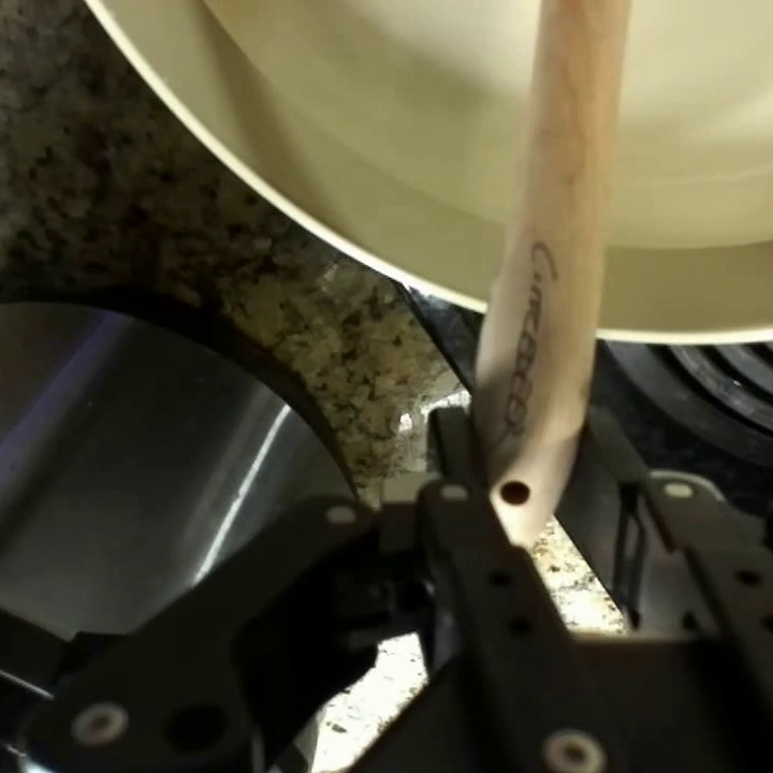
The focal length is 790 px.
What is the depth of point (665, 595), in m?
0.12
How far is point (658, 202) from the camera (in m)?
0.21
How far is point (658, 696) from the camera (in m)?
0.09
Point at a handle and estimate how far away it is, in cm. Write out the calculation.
Pixel: (545, 312)
Edge pixels: (503, 263), (602, 278)
Apparent size = √((602 − 503)² + (278 − 263)²) = 100 px
Physical size ≈ 1.9 cm
Distance from the camera = focal length × physical size / apparent size = 790 × 1.9 / 100 = 15.0 cm
